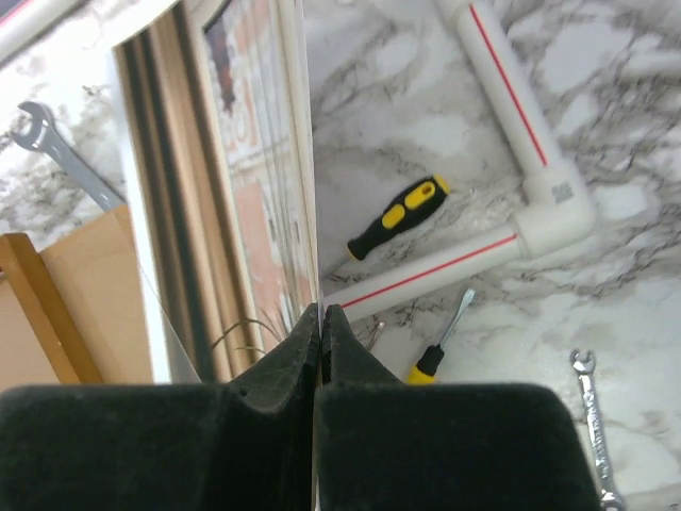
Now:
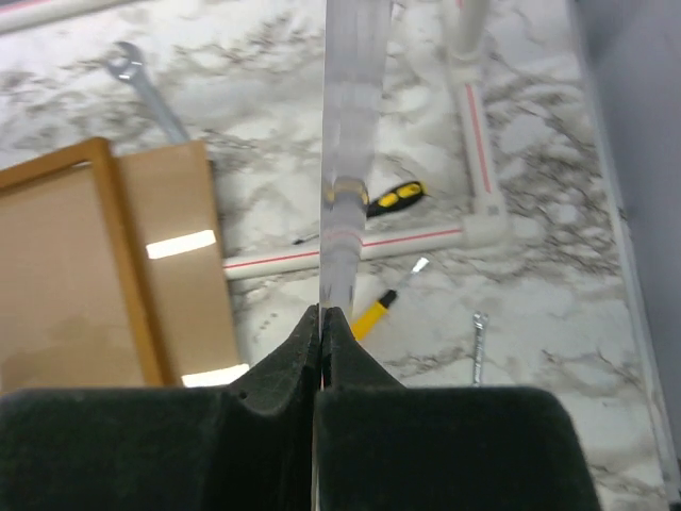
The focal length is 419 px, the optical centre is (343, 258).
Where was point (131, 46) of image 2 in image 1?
[35, 104]
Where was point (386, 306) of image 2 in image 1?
[432, 373]
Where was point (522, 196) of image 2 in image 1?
[604, 153]
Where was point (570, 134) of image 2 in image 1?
[662, 29]
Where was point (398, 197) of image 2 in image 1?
[406, 210]
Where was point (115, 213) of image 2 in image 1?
[47, 327]
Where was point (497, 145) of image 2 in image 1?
[540, 84]
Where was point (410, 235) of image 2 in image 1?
[438, 263]
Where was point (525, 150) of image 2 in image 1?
[588, 80]
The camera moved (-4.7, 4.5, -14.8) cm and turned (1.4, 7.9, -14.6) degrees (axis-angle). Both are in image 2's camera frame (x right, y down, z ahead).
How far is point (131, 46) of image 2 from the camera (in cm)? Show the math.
Same point in image 1: (35, 104)
Lens distortion: small
With the camera's turn undone = (35, 104) rotated by (-1.4, -7.9, 14.6) degrees = (-4, 11)
Shift in x = -4 - 131 = -135 px
Pixels from centre = -4 - 343 = -347 px
Depth = (focal length · move right - pixels from centre · move ahead) / shift = (419 · (-4.7) - (-347) · (-14.8)) / (-135) = (-1969.3 - 5135.6) / (-135) = -7104.9 / (-135) = 52.6 cm
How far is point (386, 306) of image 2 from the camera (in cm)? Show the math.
Same point in image 1: (432, 373)
Lens distortion: small
With the camera's turn undone = (432, 373) rotated by (-1.4, -7.9, 14.6) degrees = (341, 394)
Shift in y = 394 - 306 = 88 px
Pixels from centre = 394 - 258 = 136 px
Depth = (focal length · move down - pixels from centre · move ahead) / shift = (419 · 4.5 - 136 · (-14.8)) / 88 = (1885.5 - (-2012.8)) / 88 = 3898.3 / 88 = 44.3 cm
